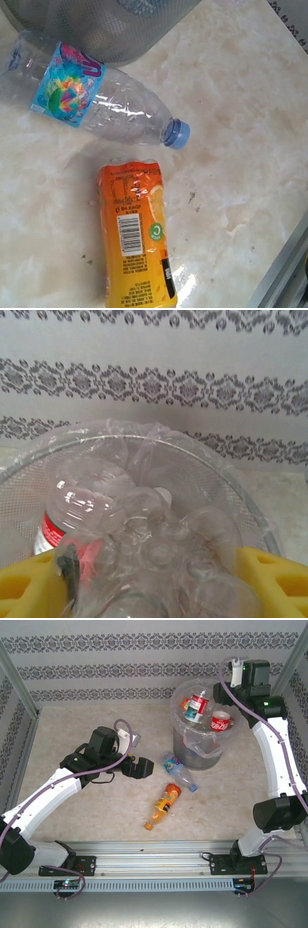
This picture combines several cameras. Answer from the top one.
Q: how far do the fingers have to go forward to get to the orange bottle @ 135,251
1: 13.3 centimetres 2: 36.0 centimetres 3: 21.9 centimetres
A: 1: 13.3 centimetres
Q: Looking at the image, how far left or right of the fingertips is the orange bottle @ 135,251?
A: 0.4 centimetres to the left
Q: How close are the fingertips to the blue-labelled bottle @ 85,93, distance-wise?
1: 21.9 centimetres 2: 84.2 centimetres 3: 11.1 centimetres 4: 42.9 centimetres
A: 1: 21.9 centimetres
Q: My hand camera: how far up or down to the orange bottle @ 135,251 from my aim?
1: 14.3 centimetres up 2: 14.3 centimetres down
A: 2: 14.3 centimetres down
